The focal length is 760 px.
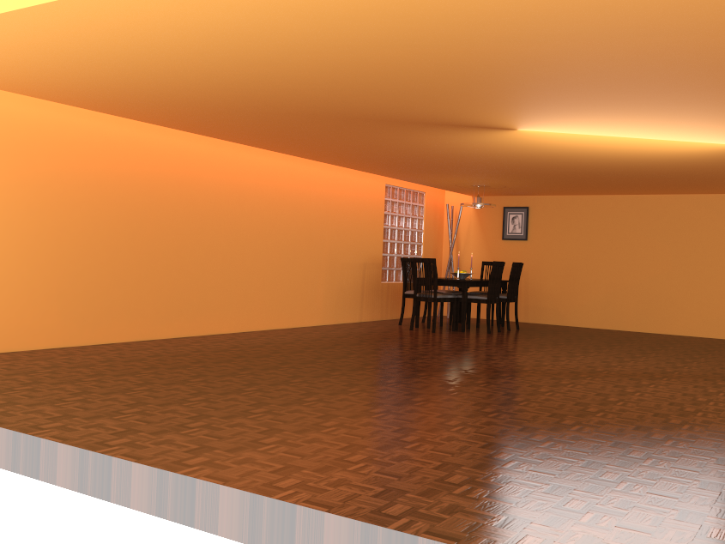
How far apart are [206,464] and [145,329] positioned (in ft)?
12.7

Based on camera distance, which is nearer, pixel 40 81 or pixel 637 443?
pixel 637 443

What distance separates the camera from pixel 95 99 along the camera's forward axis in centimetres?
494

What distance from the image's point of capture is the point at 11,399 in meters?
3.72

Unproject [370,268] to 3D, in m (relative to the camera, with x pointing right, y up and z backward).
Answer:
(0.10, 0.04, -9.31)

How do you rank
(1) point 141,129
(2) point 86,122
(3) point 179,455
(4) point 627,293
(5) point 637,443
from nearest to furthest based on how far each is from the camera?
(3) point 179,455 → (5) point 637,443 → (2) point 86,122 → (1) point 141,129 → (4) point 627,293

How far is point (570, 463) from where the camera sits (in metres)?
2.94

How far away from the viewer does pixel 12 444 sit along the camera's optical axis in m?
3.10

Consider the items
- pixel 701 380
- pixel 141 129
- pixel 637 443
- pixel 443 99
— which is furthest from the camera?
pixel 141 129

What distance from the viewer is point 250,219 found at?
24.4 feet

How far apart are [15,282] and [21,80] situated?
1.57 meters

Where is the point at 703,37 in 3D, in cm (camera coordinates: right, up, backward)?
(139, 95, -307)

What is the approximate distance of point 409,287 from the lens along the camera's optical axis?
9.09 metres

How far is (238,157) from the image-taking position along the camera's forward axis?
7.23m

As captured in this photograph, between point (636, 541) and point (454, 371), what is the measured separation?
3.22m

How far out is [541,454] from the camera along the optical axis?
3.07 metres

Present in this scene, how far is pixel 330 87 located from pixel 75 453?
2389 millimetres

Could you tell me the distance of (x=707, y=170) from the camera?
6986mm

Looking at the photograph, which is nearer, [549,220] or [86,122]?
[86,122]

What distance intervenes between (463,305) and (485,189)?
1.96 meters

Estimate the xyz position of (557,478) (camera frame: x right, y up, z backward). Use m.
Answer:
(0.70, -0.74, -2.73)

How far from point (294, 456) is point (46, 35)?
2223 millimetres

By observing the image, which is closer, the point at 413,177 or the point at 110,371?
the point at 110,371
